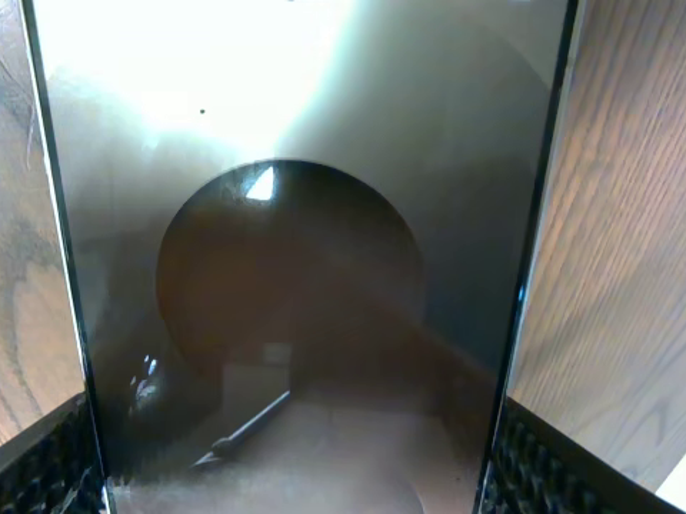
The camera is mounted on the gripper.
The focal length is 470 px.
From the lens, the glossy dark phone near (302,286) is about 3.0in away.
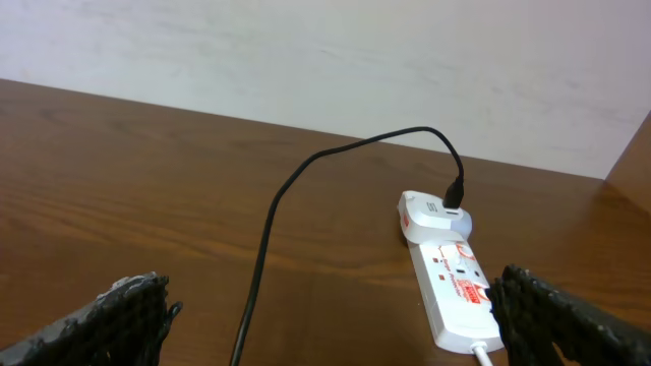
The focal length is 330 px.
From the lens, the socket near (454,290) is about 11.6in away.
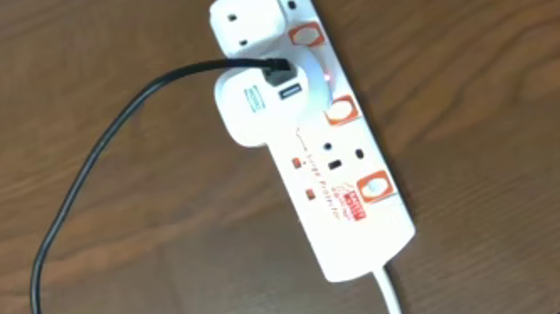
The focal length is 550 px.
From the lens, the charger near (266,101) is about 13.0in away.
